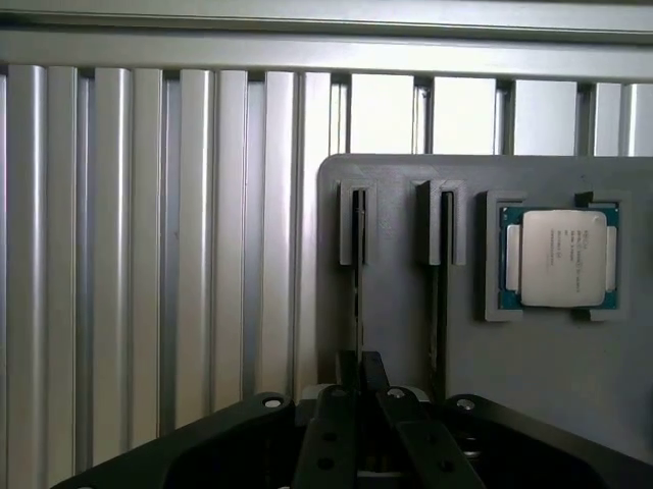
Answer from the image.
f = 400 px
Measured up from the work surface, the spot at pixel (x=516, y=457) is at 10.3 centimetres.
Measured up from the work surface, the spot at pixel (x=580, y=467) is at 11.6 centimetres.
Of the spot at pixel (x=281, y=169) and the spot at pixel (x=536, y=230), the spot at pixel (x=281, y=169) is lower.
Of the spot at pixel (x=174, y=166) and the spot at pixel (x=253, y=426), the spot at pixel (x=253, y=426) is higher.
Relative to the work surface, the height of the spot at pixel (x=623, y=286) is 1.9 centimetres.
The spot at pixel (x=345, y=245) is 2.6 centimetres above the work surface.
